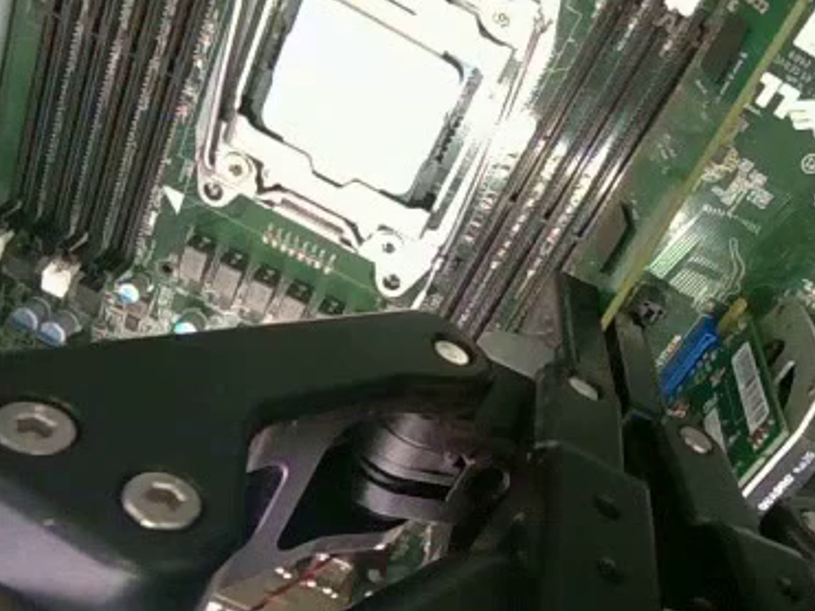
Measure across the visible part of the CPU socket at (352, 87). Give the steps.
Physical span ≈ 8.0 cm
Opposite edges: (222, 44), (520, 144)
Span in the image = √((520 − 222)² + (144 − 44)²) = 314 px
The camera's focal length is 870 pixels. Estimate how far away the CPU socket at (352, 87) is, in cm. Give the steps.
Distance = focal length × physical span / span in the image = 870 × 8.0 / 314 = 22.2 cm
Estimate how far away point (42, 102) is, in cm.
23.3
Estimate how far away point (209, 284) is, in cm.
26.1
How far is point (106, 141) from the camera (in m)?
0.237
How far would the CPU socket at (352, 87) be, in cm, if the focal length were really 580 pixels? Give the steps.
Distance = focal length × physical span / span in the image = 580 × 8.0 / 314 = 14.8 cm
